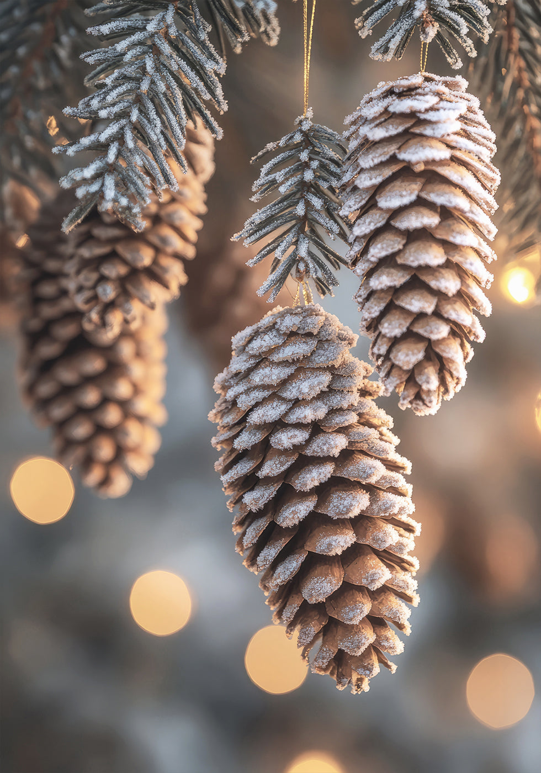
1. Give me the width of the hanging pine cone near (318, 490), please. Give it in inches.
roughly 2.1 inches
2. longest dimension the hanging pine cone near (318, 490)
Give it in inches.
roughly 4.4 inches
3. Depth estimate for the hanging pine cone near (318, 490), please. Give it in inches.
roughly 7.2 inches
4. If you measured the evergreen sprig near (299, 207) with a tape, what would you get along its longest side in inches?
roughly 2.3 inches
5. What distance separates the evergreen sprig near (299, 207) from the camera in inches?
roughly 7.3 inches
